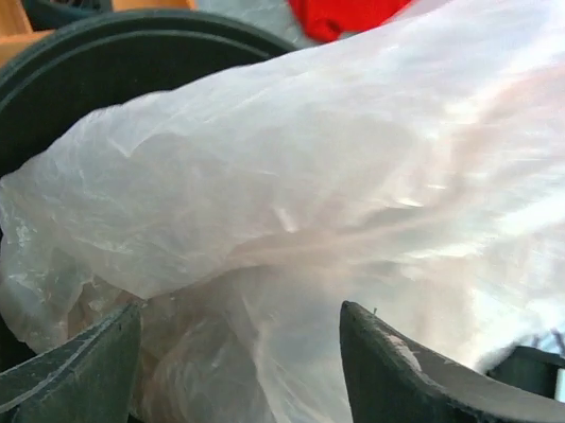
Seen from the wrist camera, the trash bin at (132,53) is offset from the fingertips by 5 cm to the left.
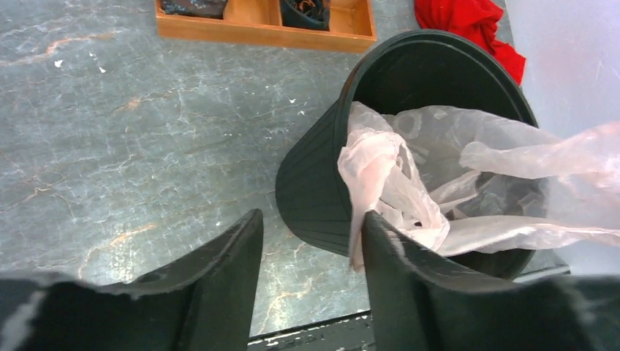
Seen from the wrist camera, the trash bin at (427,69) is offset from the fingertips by 12 cm to the right.
